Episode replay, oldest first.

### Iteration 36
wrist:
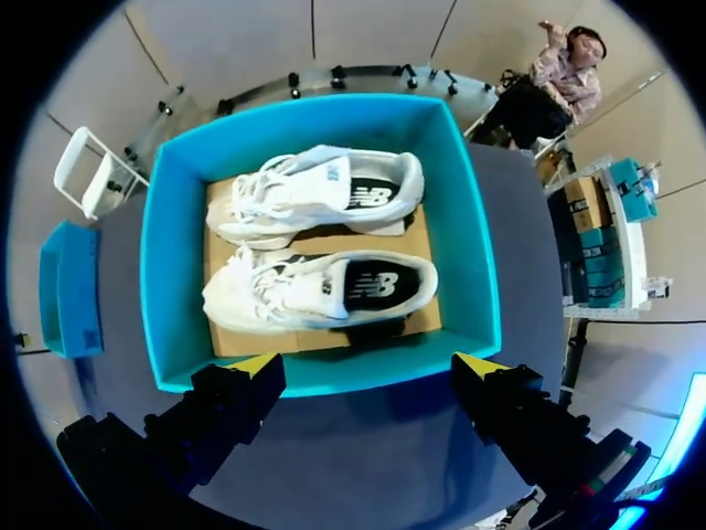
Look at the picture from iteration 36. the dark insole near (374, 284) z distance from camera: 28.2 centimeters

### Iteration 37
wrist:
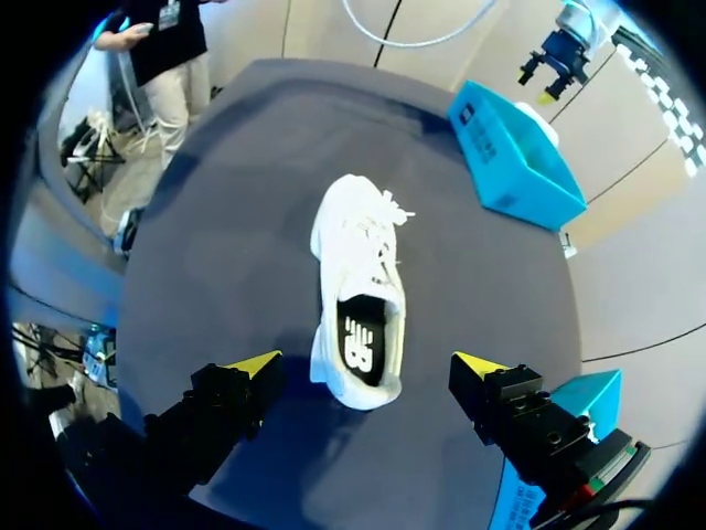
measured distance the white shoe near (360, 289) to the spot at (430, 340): 17.4 centimeters
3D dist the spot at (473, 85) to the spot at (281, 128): 49.2 centimeters

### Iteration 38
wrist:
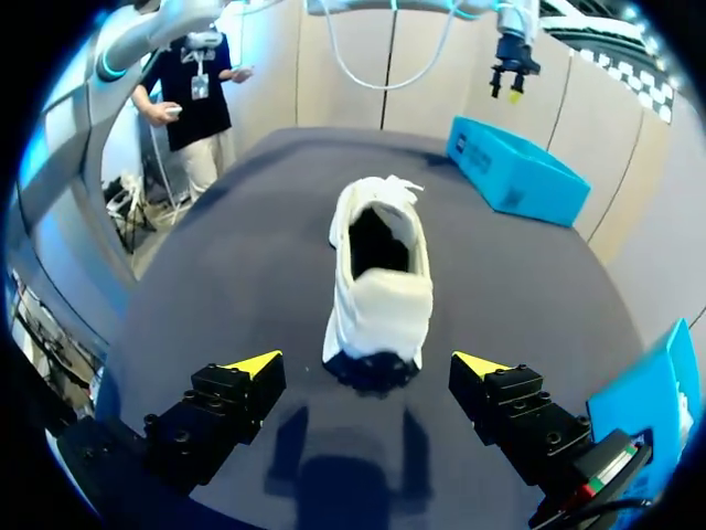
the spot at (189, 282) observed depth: 24.6 centimeters
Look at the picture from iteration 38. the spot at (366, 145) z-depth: 64.1 centimeters
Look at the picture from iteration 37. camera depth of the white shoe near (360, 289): 18.6 centimeters
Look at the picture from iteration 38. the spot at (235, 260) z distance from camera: 28.1 centimeters
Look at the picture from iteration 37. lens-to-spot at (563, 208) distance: 39.2 centimeters
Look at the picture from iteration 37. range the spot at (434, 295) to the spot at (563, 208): 41.4 centimeters
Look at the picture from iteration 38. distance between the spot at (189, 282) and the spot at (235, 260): 7.6 centimeters
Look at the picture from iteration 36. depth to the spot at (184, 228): 24.8 centimeters
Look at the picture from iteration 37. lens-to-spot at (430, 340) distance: 30.8 centimeters
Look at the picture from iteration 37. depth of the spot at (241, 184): 31.3 centimeters
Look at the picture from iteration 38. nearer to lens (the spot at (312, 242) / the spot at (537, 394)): the spot at (537, 394)
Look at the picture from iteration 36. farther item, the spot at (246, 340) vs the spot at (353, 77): the spot at (353, 77)
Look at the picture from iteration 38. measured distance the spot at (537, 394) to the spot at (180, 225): 50.7 centimeters
